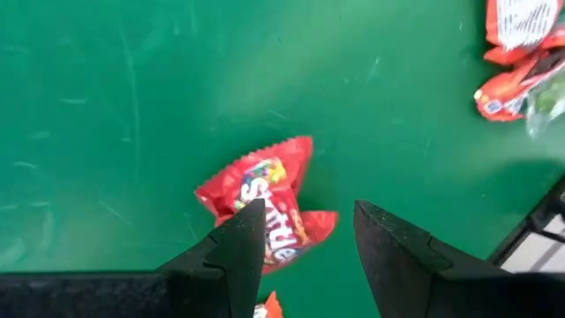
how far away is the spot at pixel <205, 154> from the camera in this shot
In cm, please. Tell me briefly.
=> Somewhere near 14.0 cm.
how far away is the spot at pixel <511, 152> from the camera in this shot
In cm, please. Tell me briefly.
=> Somewhere near 21.2 cm.
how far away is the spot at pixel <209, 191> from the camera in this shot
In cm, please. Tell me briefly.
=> Somewhere near 13.0 cm.
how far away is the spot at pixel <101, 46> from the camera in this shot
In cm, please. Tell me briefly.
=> Somewhere near 11.7 cm.
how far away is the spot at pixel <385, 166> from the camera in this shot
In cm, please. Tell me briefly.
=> Somewhere near 17.7 cm.
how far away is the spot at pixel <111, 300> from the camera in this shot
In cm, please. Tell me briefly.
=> Somewhere near 3.5 cm.
